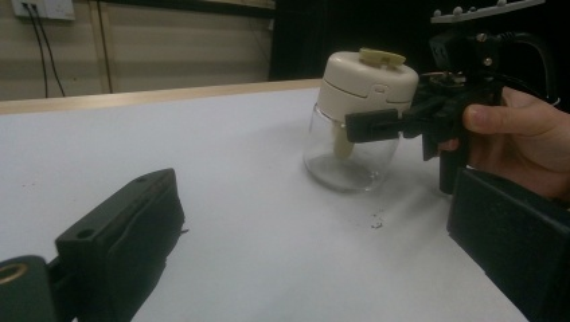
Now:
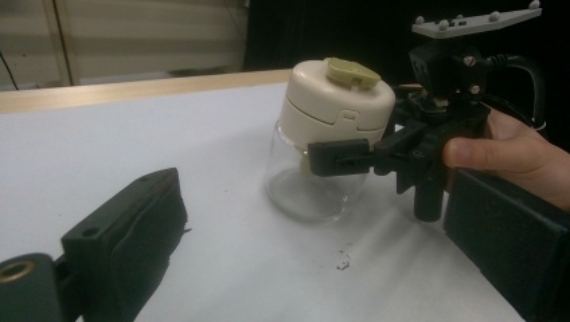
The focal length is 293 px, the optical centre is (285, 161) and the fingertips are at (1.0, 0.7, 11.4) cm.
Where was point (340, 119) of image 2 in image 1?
[372, 92]
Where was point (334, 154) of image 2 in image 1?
[368, 122]
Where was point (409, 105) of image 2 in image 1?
[431, 86]
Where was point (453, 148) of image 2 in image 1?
[472, 112]
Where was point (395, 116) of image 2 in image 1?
[419, 97]
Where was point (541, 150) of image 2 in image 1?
[551, 114]
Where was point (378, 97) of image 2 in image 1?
[404, 74]
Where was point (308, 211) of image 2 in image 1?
[344, 183]
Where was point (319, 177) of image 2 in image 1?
[353, 153]
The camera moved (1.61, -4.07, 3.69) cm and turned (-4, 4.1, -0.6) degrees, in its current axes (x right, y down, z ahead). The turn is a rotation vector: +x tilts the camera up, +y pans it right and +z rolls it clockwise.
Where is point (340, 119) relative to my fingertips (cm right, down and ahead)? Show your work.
In image 1: (372, 92)
Lens distortion: small
Without the rotation = (372, 92) rotated by (4, -4.1, 0.6) degrees = (352, 72)
Parallax in y = 72 − 119 = -47 px
Pixels from centre = 72 − 161 = -89 px
Depth = (focal length × move down − pixels from centre × move ahead) / parallax = (293 × (-4.07) − (-89) × 3.69) / (-47) = (-1192.51 − (-328.41)) / (-47) = -864.1 / (-47) = 18.4 cm
Right of the camera = (x − centre x) × depth / focal length = (340 − 285) × 18.4 / 293 = 3.5 cm
Down from the camera = (y − centre y) × depth / focal length = (119 − 161) × 18.4 / 293 = -2.6 cm
From the fingertips = (right, down, depth) − fingertips = (3.5, -2.6, 18.4) − (1.0, 0.7, 11.4) = (2.5, -3.3, 7.0) cm
Between the fingers? no
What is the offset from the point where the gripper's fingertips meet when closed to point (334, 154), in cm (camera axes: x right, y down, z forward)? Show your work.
In image 1: (368, 122)
Lens distortion: small
Without the rotation = (368, 122) rotated by (4, -4.1, 0.6) degrees = (347, 103)
Parallax in y = 103 − 154 = -51 px
Pixels from centre = 103 − 161 = -58 px
Depth = (focal length × move down − pixels from centre × move ahead) / parallax = (293 × (-4.07) − (-58) × 3.69) / (-51) = (-1192.51 − (-214.02)) / (-51) = -978.49 / (-51) = 19.2 cm
Right of the camera = (x − centre x) × depth / focal length = (334 − 285) × 19.2 / 293 = 3.2 cm
Down from the camera = (y − centre y) × depth / focal length = (154 − 161) × 19.2 / 293 = -0.5 cm
From the fingertips = (right, down, depth) − fingertips = (3.2, -0.5, 19.2) − (1.0, 0.7, 11.4) = (2.2, -1.2, 7.8) cm
Between the fingers? no
